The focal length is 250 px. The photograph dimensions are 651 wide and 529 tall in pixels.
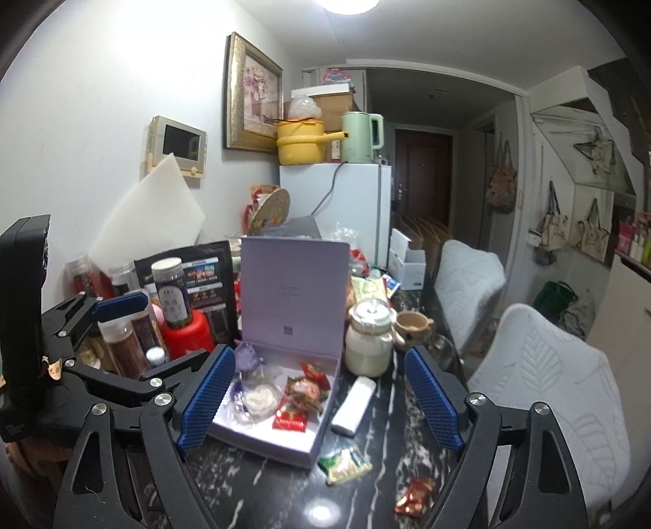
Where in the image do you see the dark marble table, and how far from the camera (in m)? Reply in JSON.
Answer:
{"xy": [391, 411], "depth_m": 0.404}

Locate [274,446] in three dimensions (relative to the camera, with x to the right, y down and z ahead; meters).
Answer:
(-0.066, 0.242, 0.296)

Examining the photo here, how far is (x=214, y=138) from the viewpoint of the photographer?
2.273 ft

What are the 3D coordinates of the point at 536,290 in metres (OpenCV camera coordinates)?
(1.765, 0.104, 1.485)

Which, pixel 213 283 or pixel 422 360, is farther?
pixel 213 283

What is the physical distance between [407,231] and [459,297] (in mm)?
638

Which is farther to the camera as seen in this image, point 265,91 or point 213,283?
point 265,91

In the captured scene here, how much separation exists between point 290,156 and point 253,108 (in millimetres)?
273

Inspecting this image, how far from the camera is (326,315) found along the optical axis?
46.3cm

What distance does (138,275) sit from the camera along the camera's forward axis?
425 millimetres

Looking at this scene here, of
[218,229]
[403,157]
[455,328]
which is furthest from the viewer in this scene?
[403,157]

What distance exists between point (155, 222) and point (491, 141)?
3.203 m

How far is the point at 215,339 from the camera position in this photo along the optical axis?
51.9 centimetres

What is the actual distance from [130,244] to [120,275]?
5.07 inches

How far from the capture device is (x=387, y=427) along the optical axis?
14.66 inches

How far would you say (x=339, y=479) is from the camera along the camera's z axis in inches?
10.81

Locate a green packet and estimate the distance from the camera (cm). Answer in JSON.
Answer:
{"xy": [345, 465], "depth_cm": 30.0}

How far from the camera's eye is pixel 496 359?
399mm

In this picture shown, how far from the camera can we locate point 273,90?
0.922 meters
